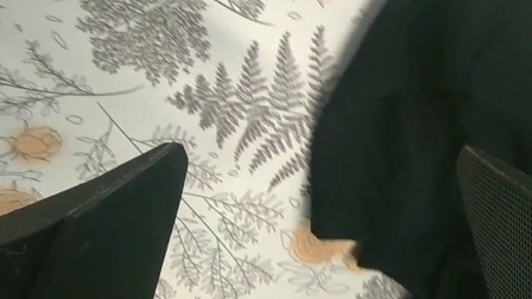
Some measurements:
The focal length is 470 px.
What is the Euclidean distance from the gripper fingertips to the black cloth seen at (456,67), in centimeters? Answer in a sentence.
The straight-line distance between the gripper tips and the black cloth seen at (456,67) is 11.3 centimetres.
